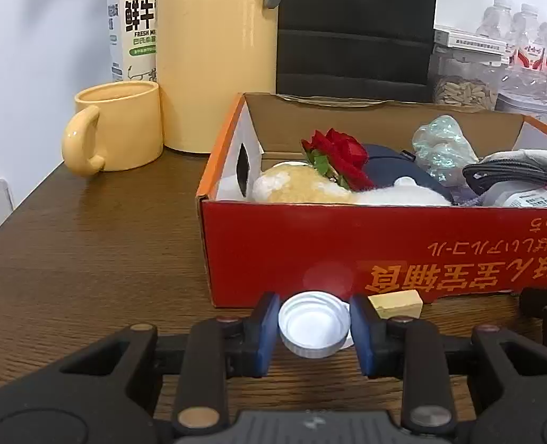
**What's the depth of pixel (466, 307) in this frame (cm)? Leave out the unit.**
21.8

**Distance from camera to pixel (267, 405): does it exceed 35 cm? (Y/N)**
N

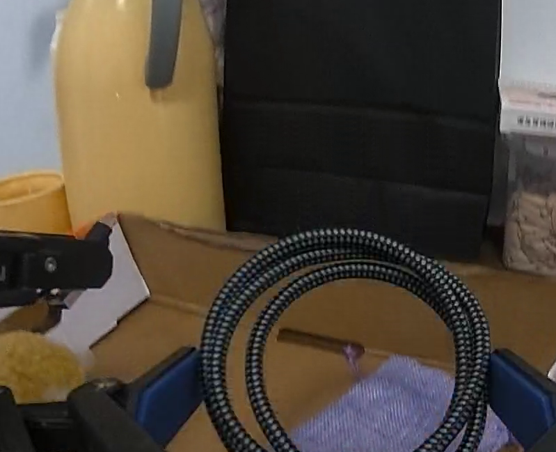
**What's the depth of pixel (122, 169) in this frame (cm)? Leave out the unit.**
38.0

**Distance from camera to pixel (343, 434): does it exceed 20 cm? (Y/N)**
Y

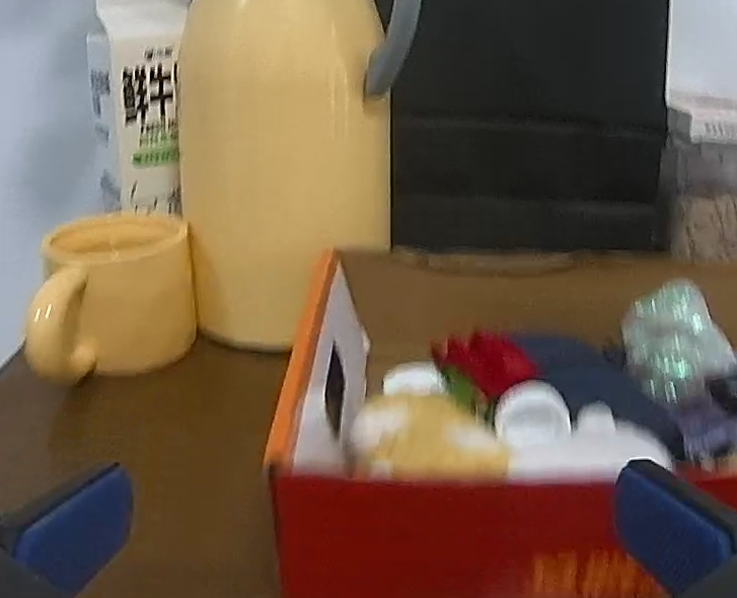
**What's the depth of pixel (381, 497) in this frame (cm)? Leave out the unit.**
23.3

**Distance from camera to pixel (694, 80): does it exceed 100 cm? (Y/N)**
N

